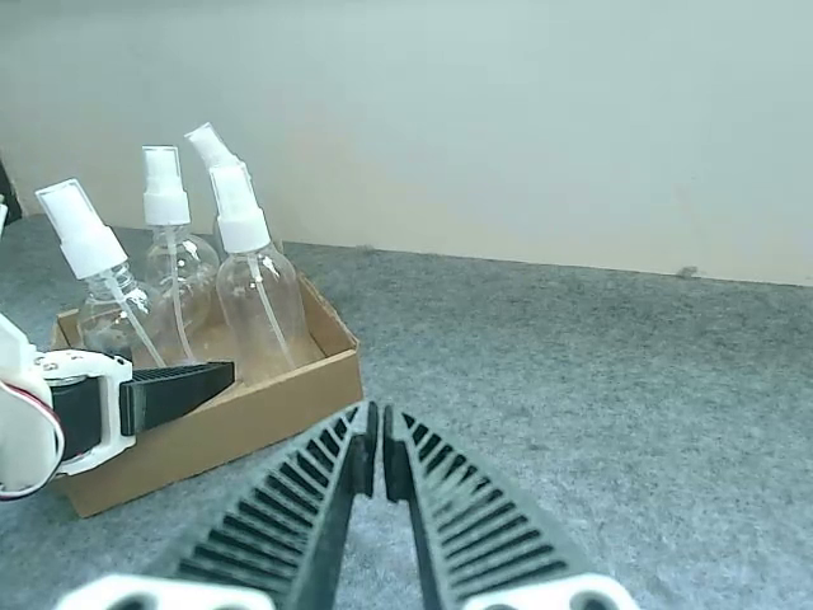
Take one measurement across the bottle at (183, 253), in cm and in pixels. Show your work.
True span ≈ 3.8 cm
Opposite edges: (146, 255), (216, 253)
Span in the image = √((216 - 146)² + (255 - 253)²) = 70 px
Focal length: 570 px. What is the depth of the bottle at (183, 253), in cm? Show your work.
Distance = focal length · true span / span in the image = 570 · 3.8 / 70 = 30.9 cm
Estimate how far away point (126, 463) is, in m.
0.272
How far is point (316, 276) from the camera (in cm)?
48.5
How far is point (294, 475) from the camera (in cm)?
10.6
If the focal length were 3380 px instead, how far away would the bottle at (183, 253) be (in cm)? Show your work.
Distance = focal length · true span / span in the image = 3380 · 3.8 / 70 = 183.5 cm
